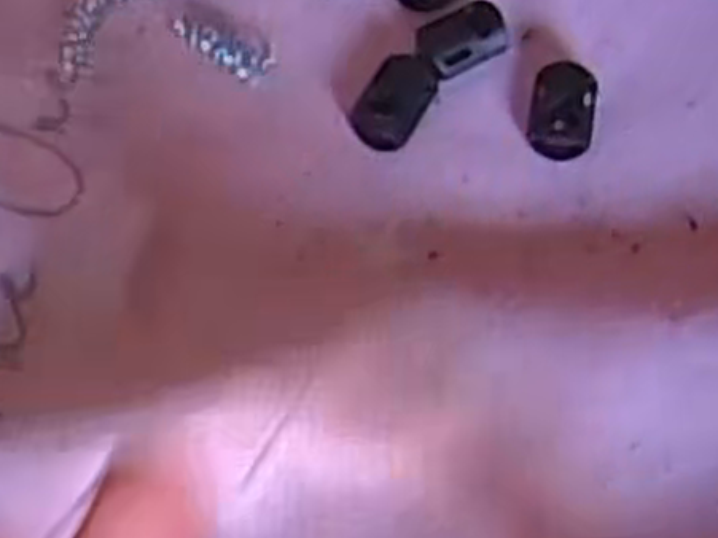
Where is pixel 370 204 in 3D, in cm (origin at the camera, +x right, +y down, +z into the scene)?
(0.3, -1.4, 27.6)

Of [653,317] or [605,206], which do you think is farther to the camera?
[605,206]

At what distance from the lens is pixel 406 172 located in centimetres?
27.7

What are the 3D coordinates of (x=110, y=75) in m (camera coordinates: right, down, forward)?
(-0.056, -0.044, 0.291)

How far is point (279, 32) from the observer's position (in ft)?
0.96

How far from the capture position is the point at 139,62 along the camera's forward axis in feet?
0.96

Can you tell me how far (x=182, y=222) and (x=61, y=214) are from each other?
0.086ft

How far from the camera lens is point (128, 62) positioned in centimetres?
29.2

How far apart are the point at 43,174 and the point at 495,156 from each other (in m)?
0.10

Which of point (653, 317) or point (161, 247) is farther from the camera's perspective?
point (161, 247)

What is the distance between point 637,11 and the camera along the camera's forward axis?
0.29 metres

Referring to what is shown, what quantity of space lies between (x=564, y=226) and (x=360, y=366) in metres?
0.06

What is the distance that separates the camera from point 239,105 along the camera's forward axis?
287 millimetres

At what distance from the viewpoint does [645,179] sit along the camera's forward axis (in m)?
0.27

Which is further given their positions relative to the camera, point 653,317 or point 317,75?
point 317,75

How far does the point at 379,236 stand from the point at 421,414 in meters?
0.04

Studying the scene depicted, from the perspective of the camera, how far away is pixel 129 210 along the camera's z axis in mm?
277

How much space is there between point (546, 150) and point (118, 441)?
107 millimetres

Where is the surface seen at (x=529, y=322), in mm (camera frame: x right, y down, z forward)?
(33, 10, 247)

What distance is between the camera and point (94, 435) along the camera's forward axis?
24.7cm
